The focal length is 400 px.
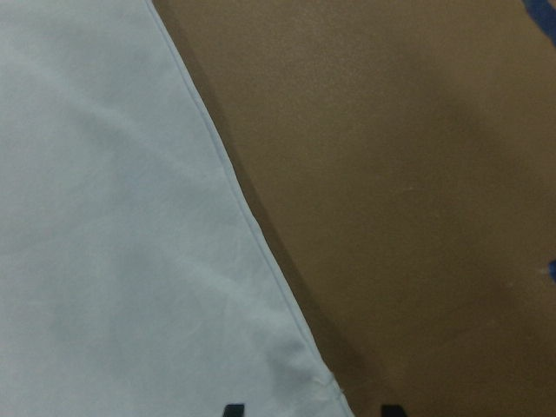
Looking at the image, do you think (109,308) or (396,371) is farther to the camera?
(109,308)

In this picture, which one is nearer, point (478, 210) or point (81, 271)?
point (478, 210)

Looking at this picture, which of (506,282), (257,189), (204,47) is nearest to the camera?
(506,282)

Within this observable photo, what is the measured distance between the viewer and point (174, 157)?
7.86 inches

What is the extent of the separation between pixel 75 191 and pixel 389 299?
0.163m

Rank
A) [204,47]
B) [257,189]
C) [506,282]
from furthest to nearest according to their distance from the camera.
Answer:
[204,47]
[257,189]
[506,282]

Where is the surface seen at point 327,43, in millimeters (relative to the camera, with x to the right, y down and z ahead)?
(24, -80, 196)

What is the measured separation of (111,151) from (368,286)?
144mm

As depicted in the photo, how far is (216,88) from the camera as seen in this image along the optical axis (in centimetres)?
20.4

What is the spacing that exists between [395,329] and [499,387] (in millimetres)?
43

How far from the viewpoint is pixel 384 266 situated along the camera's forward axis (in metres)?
0.171

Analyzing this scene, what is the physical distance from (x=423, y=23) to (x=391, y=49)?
19 mm

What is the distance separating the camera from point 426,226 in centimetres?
17.1

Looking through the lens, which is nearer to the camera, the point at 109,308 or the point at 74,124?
the point at 109,308

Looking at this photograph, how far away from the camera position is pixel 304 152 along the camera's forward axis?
188 millimetres

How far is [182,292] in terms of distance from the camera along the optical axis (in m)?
0.185

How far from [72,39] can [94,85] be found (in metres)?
0.035

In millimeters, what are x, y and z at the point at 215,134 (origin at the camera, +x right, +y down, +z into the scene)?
(-32, -36, 198)

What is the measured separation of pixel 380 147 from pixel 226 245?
0.083 metres

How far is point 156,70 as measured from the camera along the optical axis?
0.212 m

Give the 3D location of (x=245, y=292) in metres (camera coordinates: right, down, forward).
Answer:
(-0.015, 0.038, 0.179)

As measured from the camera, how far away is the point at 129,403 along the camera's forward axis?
18.0 centimetres

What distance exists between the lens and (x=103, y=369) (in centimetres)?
18.5
